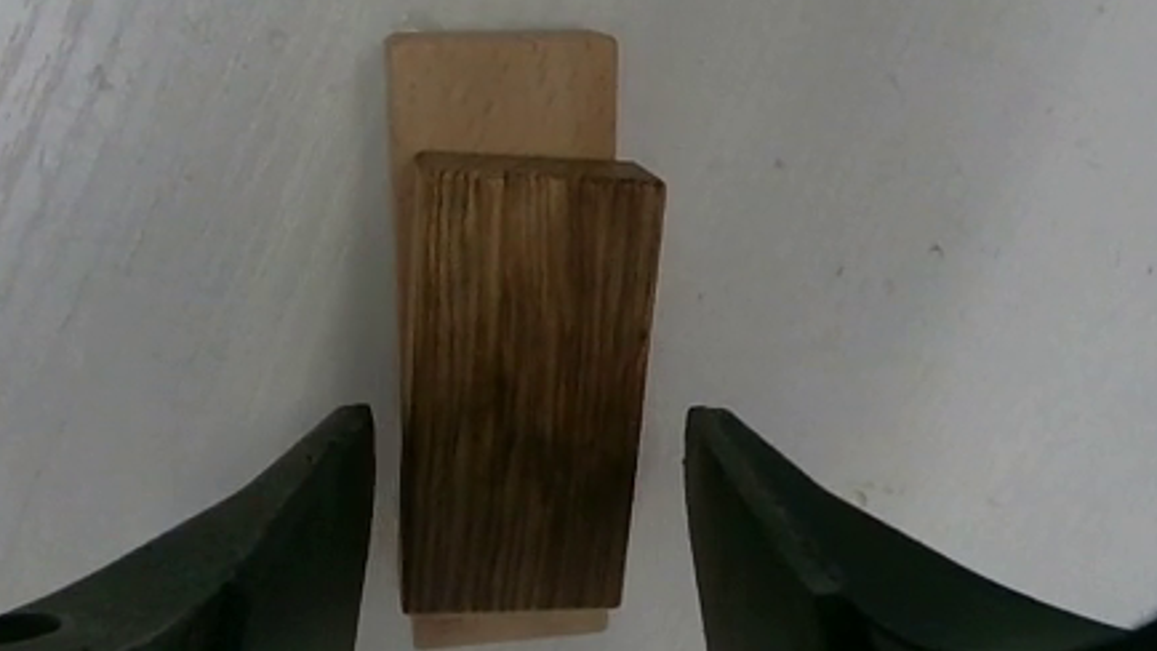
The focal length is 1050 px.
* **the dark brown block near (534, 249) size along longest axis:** 6.1 cm
